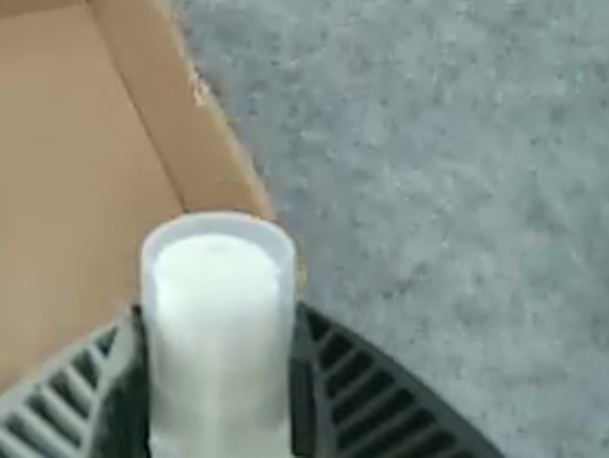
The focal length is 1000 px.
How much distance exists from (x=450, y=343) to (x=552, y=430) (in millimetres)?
42

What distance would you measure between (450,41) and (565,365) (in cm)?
14.2

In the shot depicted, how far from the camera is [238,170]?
292mm

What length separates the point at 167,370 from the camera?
0.421ft

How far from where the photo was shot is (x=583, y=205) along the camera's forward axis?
377mm

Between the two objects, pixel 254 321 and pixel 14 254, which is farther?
pixel 14 254

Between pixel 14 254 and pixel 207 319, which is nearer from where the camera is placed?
pixel 207 319

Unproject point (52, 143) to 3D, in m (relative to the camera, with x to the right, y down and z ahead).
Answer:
(-0.085, -0.029, 0.337)

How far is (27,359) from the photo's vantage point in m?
0.298

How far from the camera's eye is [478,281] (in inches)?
13.75

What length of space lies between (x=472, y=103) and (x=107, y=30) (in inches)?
5.57

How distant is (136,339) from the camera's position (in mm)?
127

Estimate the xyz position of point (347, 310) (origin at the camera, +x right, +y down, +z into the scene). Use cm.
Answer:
(1.4, 2.7, 33.2)

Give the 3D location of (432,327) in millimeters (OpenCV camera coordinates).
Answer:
(43, 33, 336)

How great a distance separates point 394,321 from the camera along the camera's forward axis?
0.334 m

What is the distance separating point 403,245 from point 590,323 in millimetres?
70

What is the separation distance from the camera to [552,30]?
42.3 cm

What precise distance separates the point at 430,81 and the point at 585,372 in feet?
0.415

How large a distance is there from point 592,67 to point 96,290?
22.7 centimetres

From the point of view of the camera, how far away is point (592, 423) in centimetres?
33.1
